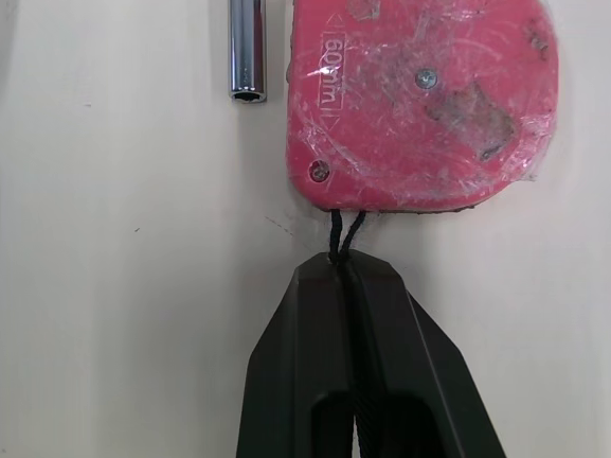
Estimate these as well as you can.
[request] For this image, determine the depth of the spot at (x=267, y=341). Use a full sentence.
[reply] Seen from the camera, the spot at (x=267, y=341) lies at a depth of 7.0 cm.
[request] Estimate the depth separation of the spot at (x=275, y=94) relative to the spot at (x=506, y=50). Use a full sentence.
[reply] Subtracting the depth of the spot at (x=506, y=50) from that of the spot at (x=275, y=94) gives 2.1 cm.
[request] Measure the red tape measure located at (x=421, y=88) to the spot at (x=327, y=43), straight line. Use a full sentence.
[reply] Between the red tape measure located at (x=421, y=88) and the spot at (x=327, y=43), the distance is 2.2 cm.
[request] How far from the camera would you say the red tape measure located at (x=421, y=88) is? Use a full sentence.
[reply] The range from the camera to the red tape measure located at (x=421, y=88) is 8.8 cm.
[request] Give me the depth of the spot at (x=510, y=219). Use a full sentence.
[reply] The camera is separated from the spot at (x=510, y=219) by 10.4 cm.
[request] I'm wondering how far the spot at (x=383, y=54) is from the spot at (x=506, y=50). Use a full sentence.
[reply] The real-world distance between the spot at (x=506, y=50) and the spot at (x=383, y=54) is approximately 2.6 cm.
[request] Give me the range from the camera to the spot at (x=22, y=408). Use a full sentence.
[reply] The range from the camera to the spot at (x=22, y=408) is 10.8 cm.
